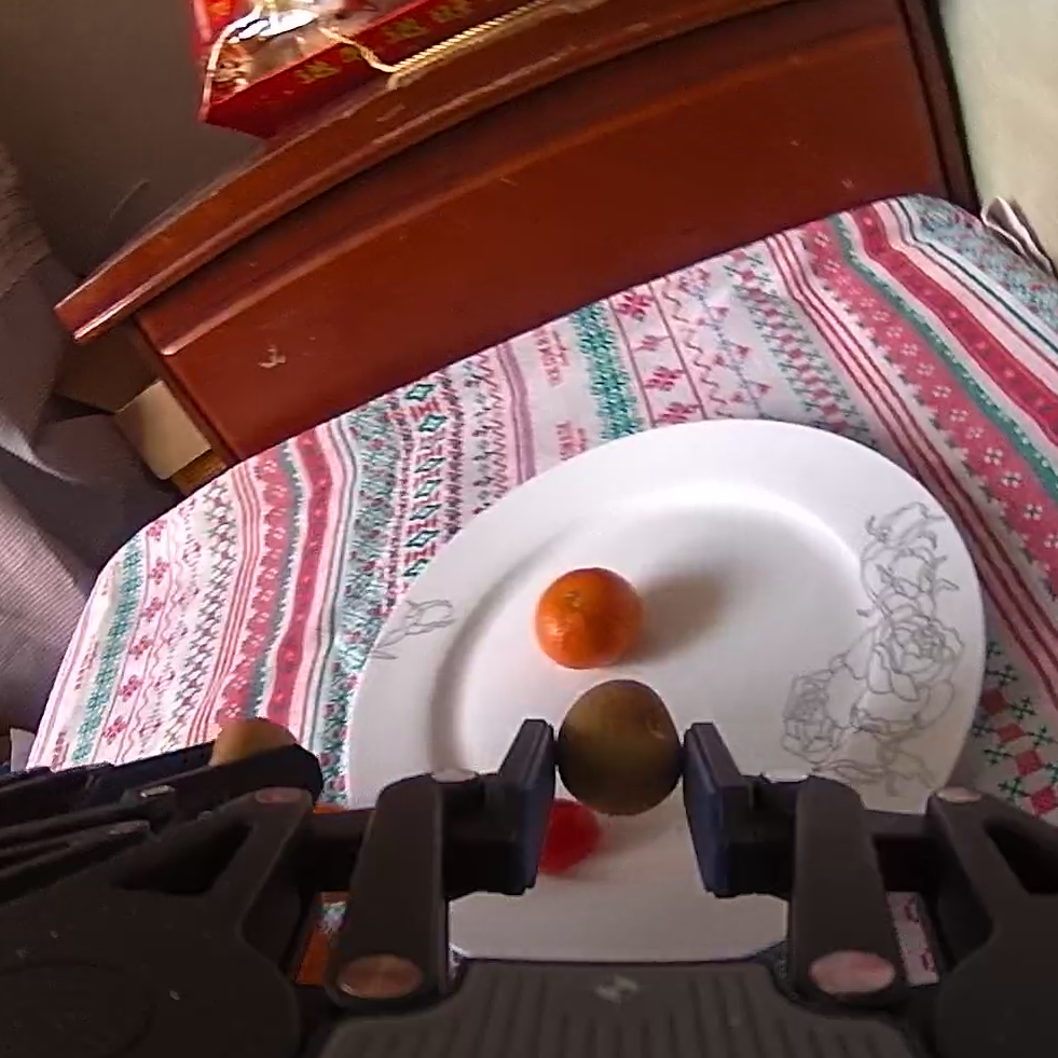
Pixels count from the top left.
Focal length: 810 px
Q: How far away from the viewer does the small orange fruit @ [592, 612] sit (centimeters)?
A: ~24.0 cm
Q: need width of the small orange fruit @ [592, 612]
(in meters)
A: ~0.032 m
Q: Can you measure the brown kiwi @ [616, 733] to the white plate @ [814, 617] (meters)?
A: ~0.112 m
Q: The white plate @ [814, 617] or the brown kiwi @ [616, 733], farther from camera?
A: The white plate
